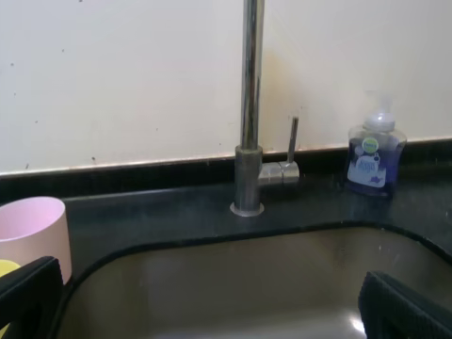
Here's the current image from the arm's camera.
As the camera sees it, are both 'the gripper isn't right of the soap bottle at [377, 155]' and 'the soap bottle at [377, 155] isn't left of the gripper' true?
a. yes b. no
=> a
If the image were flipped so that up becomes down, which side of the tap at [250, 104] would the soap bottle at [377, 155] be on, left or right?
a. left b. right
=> b
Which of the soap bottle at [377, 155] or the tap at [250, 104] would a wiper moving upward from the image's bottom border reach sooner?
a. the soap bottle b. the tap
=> a
